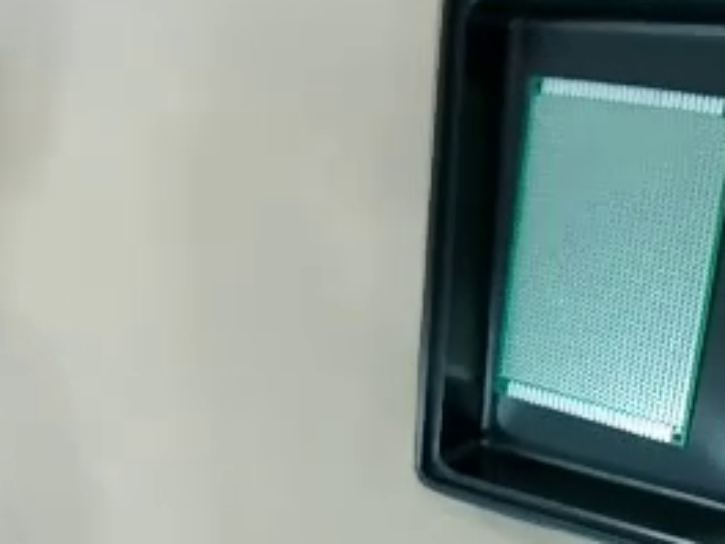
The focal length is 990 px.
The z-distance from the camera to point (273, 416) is 0.460 metres.
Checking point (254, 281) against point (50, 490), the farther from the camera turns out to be point (50, 490).
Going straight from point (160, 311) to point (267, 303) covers 0.082 metres.
